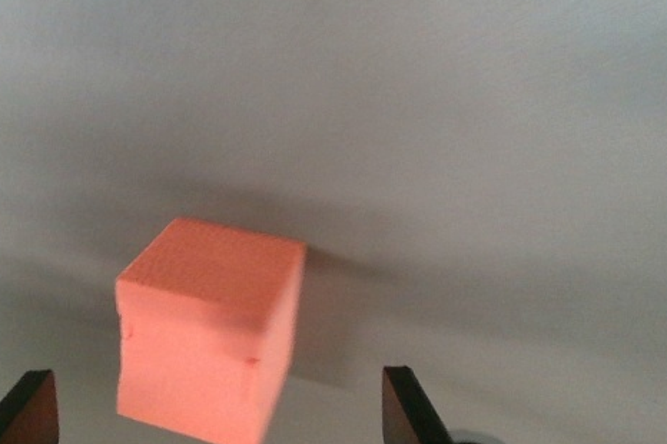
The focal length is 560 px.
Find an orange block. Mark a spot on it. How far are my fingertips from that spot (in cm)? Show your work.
Where the fingertips would meet: pixel (220, 377), depth ≈ 16.4 cm
Orange block: pixel (206, 298), depth ≈ 19.3 cm
Forward = object depth - fingertip depth = 19.3 - 16.4 = 2.9 cm
Right of the fingertips ≈ -0.7 cm
Down from the fingertips ≈ -1.7 cm
Total distance = sqrt(forward^2 + right^2 + down^2) = sqrt(2.9^2 + (-0.7)^2 + (-1.7)^2) = 3.4 cm
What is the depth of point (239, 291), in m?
0.199
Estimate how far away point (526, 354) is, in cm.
22.6
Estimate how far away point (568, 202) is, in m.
0.204
